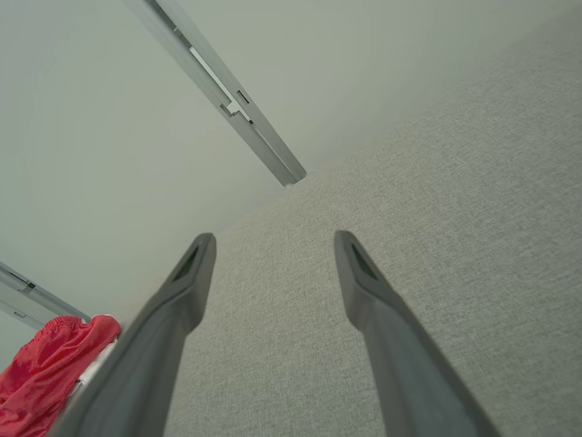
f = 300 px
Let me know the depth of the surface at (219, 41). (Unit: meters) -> 0.61 meters
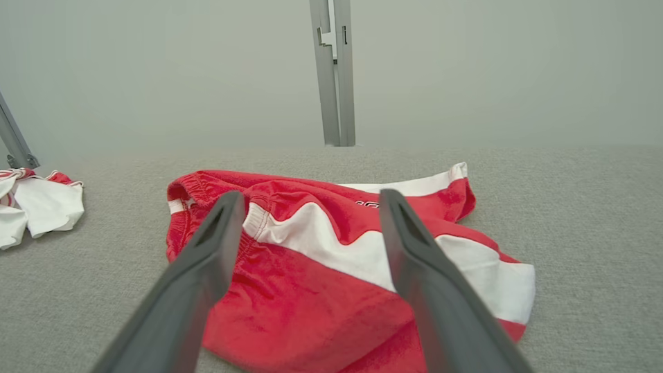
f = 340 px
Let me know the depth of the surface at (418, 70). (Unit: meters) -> 0.70 meters
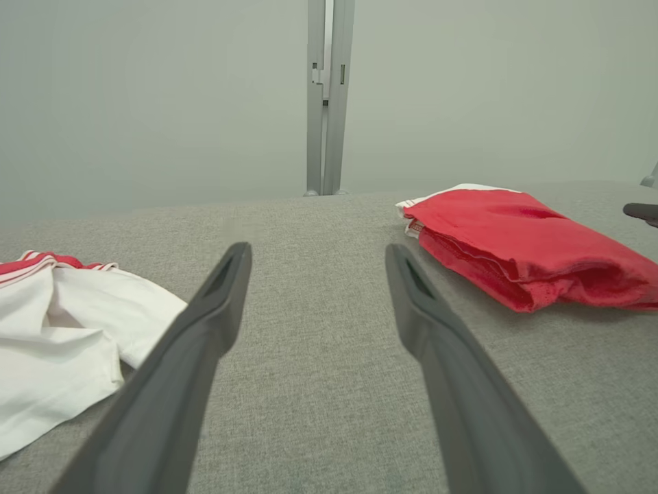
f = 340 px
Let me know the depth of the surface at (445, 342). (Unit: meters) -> 0.08 meters
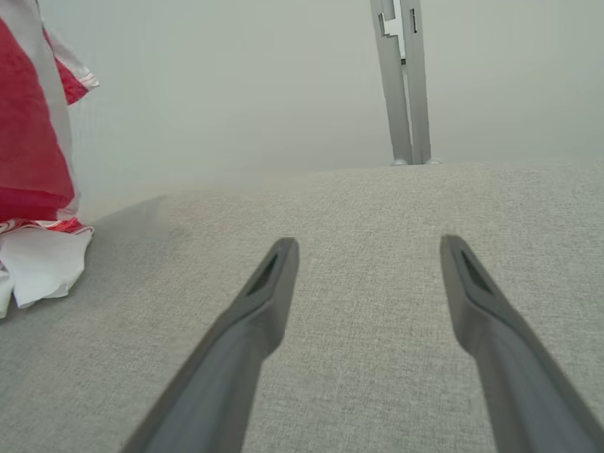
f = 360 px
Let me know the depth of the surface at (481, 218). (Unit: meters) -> 0.27 meters
